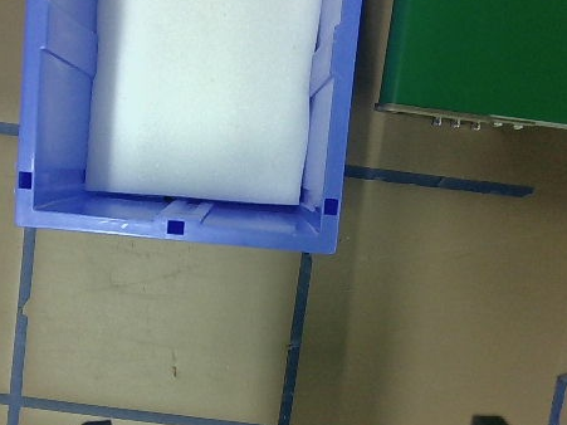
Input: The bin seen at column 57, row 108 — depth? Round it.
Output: Roughly 15 in.
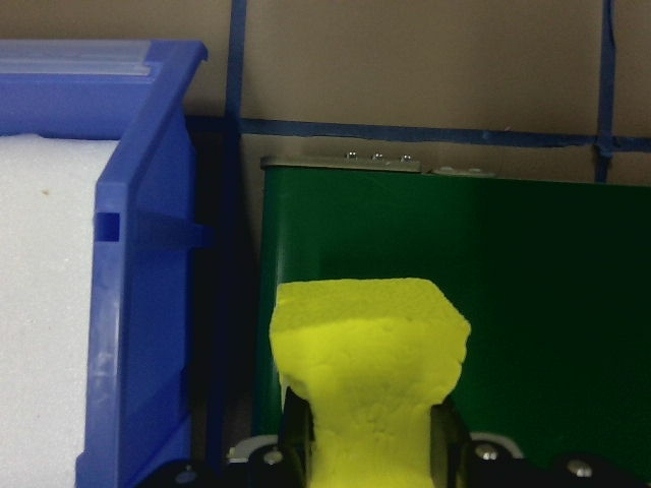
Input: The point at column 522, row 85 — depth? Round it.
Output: Roughly 12 in.
